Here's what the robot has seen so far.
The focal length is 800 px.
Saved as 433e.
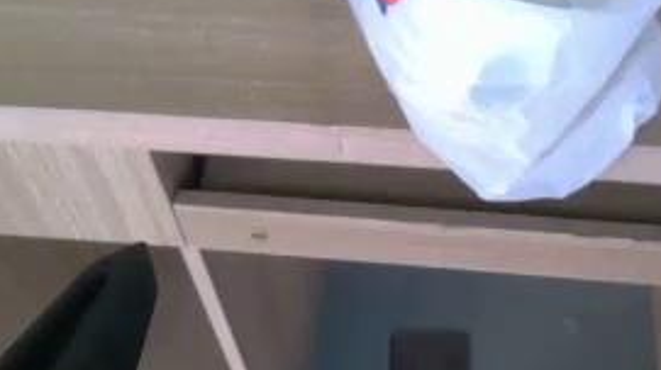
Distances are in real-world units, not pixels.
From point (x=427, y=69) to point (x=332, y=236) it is 22.3cm.
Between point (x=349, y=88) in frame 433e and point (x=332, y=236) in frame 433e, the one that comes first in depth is point (x=349, y=88) in frame 433e.
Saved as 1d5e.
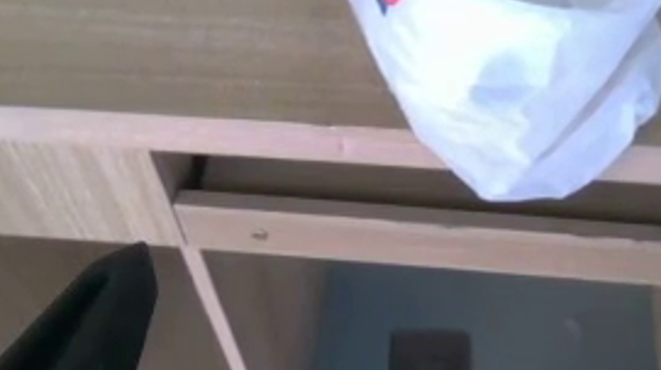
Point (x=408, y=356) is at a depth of 114.5cm.
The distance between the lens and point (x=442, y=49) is 36.6cm.
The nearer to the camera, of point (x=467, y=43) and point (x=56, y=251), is point (x=467, y=43).
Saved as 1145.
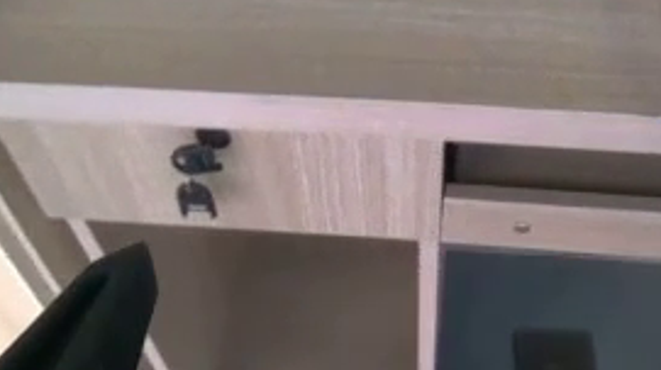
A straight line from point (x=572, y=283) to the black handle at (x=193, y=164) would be 84.9cm long.
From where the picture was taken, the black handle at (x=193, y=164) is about 52.4cm away.
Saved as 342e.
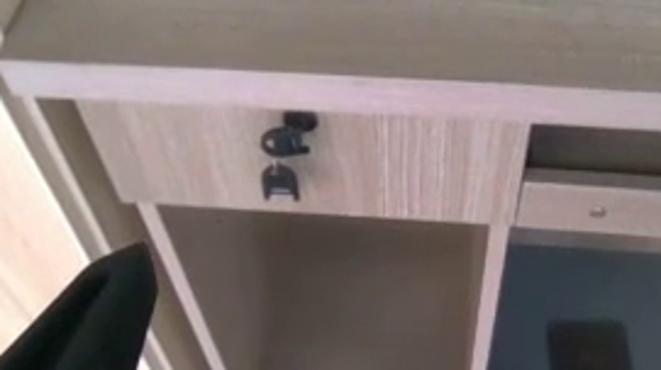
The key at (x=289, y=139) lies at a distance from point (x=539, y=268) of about 81.4cm.
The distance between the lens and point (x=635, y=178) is 55.6cm.
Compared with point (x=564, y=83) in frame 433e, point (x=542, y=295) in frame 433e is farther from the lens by 82.7cm.
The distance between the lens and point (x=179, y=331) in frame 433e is 107.8cm.
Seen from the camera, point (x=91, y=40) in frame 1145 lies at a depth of 51.7cm.
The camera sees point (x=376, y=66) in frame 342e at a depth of 48.5cm.
